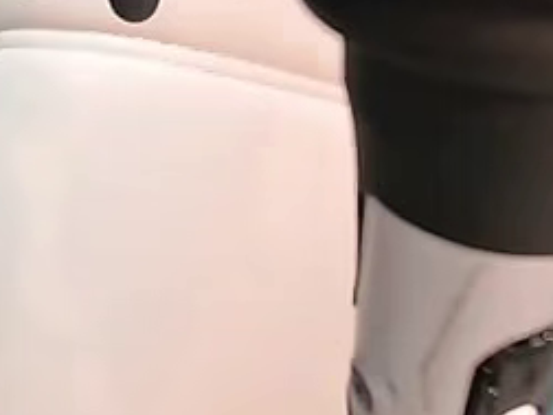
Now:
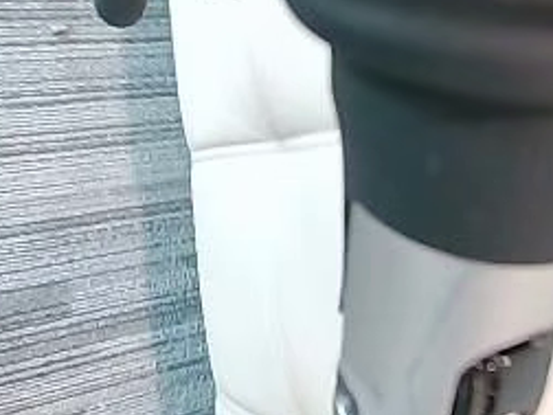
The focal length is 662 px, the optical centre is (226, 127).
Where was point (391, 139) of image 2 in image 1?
on the gripper
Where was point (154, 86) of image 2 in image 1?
out of view
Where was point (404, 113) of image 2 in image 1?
on the gripper
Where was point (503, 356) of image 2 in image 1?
on the gripper
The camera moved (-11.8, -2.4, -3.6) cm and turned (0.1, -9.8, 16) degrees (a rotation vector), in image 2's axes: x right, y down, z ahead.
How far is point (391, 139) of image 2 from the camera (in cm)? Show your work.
Same point in image 1: it moves with the camera, so can't triangulate
Estimated depth ≈ 7.2 cm
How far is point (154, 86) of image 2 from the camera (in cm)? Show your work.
Same point in image 1: out of view, so can't triangulate
Estimated depth ≈ 65.6 cm
